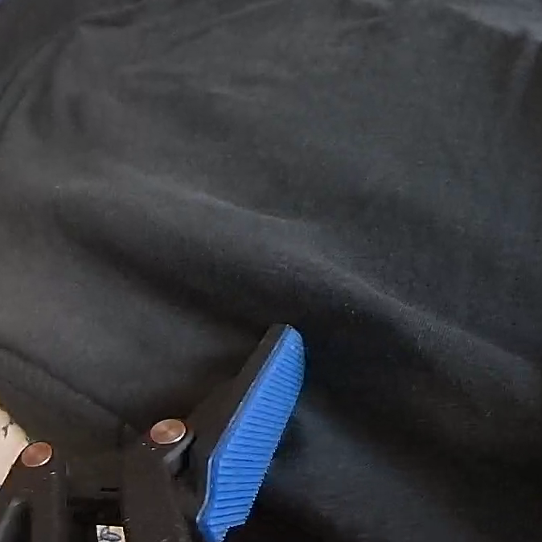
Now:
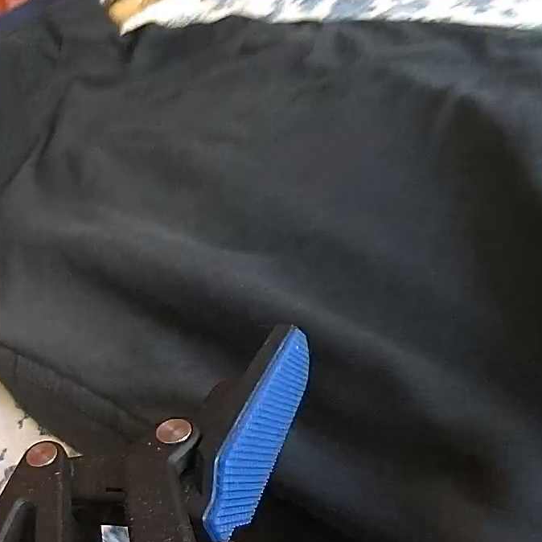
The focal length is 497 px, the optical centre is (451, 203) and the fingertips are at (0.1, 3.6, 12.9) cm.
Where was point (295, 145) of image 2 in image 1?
[345, 89]
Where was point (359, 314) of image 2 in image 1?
[433, 292]
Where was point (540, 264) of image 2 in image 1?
out of view
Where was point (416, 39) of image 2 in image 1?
out of view
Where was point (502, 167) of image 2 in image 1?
out of view
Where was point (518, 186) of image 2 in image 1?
out of view
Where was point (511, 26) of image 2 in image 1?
out of view
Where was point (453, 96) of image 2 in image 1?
[531, 43]
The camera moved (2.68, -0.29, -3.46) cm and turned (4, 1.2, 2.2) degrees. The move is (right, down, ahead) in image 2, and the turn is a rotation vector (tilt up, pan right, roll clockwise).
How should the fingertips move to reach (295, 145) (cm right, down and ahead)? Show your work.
In image 1: (345, 89)
Lens distortion: too large to triangulate
Estimated depth ~ 23.3 cm
Right of the camera ~ -7.6 cm
Down from the camera ~ -2.8 cm
Offset = (right, down, depth) - fingertips = (-7.6, -2.8, 23.3) - (0.1, 3.6, 12.9) = (-7.7, -6.4, 10.4) cm
Between the fingers? no
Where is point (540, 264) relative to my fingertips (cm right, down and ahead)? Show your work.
In image 1: out of view, so can't triangulate
Estimated depth ~ 16.4 cm
Right of the camera = (x - centre x) * depth / focal length = (540 - 451) * 16.4 / 497 = 2.9 cm
Down from the camera = (y - centre y) * depth / focal length = (264 - 203) * 16.4 / 497 = 2.0 cm
Offset = (right, down, depth) - fingertips = (2.9, 2.0, 16.4) - (0.1, 3.6, 12.9) = (2.8, -1.6, 3.5) cm
Between the fingers? no
